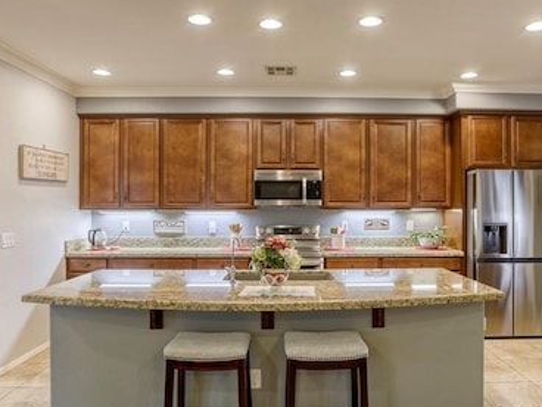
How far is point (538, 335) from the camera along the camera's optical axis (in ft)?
16.4

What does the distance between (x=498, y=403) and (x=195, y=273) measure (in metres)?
2.37

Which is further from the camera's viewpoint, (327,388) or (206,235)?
(206,235)

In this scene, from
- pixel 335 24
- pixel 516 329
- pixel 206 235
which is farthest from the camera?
pixel 206 235

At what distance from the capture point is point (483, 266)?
16.4ft

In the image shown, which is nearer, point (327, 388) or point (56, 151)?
point (327, 388)

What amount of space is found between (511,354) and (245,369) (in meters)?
3.10

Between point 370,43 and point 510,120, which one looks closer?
point 370,43

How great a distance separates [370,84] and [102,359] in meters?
3.70

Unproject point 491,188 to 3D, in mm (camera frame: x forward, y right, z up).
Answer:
(4999, 2321, 164)

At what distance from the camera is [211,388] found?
303cm

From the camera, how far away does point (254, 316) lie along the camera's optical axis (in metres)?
3.02

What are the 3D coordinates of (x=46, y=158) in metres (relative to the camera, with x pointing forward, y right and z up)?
(5.00, -2.14, 0.43)

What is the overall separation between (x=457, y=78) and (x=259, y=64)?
6.63 feet

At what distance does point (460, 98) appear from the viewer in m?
5.14

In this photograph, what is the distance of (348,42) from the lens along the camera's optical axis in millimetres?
3825

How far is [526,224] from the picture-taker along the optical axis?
4980 mm

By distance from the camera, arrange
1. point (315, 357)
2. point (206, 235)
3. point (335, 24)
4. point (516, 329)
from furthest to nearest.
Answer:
point (206, 235) > point (516, 329) > point (335, 24) > point (315, 357)

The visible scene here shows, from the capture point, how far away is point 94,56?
14.6 ft

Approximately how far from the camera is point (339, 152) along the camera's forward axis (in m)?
5.57

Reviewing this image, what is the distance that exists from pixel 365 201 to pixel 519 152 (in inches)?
69.0

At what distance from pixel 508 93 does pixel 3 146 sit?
492 centimetres

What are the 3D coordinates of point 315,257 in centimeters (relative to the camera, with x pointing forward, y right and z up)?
(536, 50, -59)
